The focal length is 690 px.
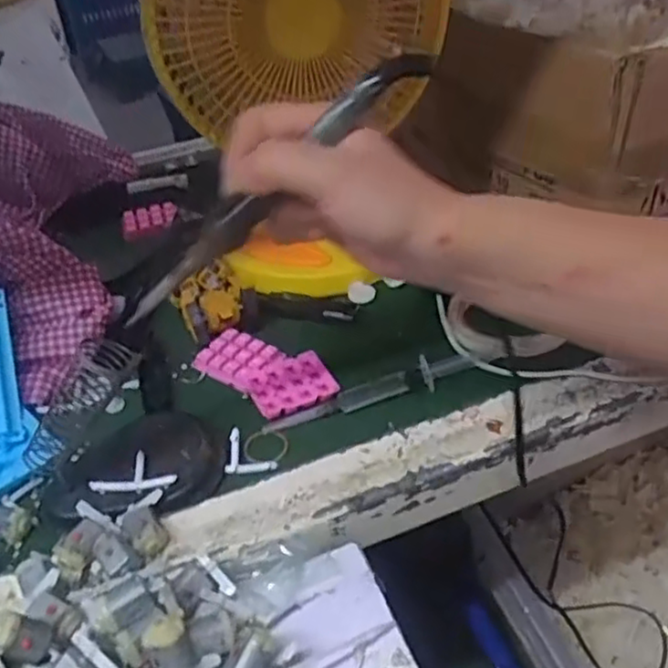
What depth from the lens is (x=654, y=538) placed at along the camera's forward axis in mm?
932

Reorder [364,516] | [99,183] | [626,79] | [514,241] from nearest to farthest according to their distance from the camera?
[514,241] → [364,516] → [626,79] → [99,183]

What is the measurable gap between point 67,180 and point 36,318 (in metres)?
0.24

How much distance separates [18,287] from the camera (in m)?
0.58

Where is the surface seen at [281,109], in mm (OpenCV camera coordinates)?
(-26, -111, 344)

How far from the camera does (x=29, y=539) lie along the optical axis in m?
0.44

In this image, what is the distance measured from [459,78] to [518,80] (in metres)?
0.05

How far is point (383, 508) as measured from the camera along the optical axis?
0.43m

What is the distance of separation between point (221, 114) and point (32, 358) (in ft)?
0.79

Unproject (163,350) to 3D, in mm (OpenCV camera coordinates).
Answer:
(-137, 14, 558)

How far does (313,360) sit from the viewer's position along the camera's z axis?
530 mm

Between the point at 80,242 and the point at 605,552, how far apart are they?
0.77 meters

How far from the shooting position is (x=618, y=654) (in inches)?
32.67

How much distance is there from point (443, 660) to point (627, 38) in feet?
2.86

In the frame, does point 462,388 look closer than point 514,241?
No

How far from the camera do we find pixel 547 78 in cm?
53.9

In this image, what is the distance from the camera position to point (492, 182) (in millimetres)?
678

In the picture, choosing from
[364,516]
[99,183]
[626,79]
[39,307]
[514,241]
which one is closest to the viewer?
[514,241]

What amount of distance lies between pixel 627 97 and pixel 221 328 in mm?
355

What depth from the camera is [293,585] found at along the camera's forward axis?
1.303ft

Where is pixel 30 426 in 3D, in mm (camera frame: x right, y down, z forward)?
(-217, 66, 495)

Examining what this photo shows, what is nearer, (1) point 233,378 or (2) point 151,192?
(1) point 233,378
